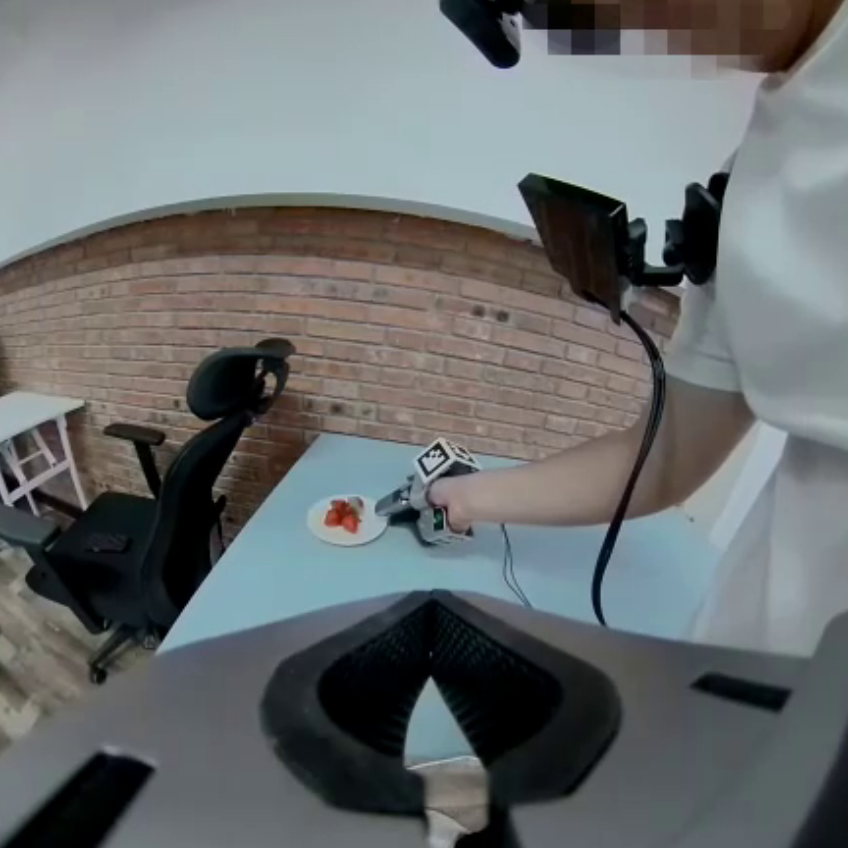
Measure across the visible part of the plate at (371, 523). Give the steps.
True span ≈ 15.5 cm
Edges: (307, 519), (387, 519)
Span in the image = 387 − 307 = 80 px
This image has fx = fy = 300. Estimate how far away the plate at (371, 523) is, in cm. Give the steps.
Depth = focal length × true span / span in the image = 300 × 15.5 / 80 = 58.1 cm
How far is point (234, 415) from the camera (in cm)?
52.7
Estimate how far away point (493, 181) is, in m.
0.548
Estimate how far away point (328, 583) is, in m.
0.422
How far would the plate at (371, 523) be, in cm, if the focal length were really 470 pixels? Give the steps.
Depth = focal length × true span / span in the image = 470 × 15.5 / 80 = 91.1 cm
